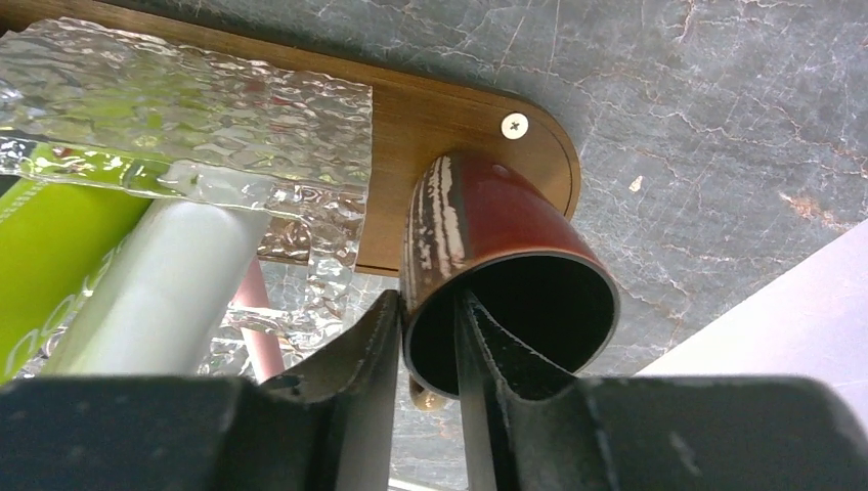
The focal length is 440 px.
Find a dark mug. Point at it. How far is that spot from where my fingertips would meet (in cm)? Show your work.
Where the fingertips would meet: at (427, 296), depth ~ 15.0 cm
Dark mug: at (492, 242), depth ~ 11.7 cm
Forward = object depth - fingertip depth = 11.7 - 15.0 = -3.3 cm
Right of the fingertips ~ 1.8 cm
Down from the fingertips ~ -1.8 cm
Distance = sqrt(forward**2 + right**2 + down**2) = sqrt((-3.3)**2 + 1.8**2 + (-1.8)**2) = 4.2 cm
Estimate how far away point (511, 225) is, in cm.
12.3
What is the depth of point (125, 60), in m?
0.124
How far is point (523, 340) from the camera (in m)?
0.160
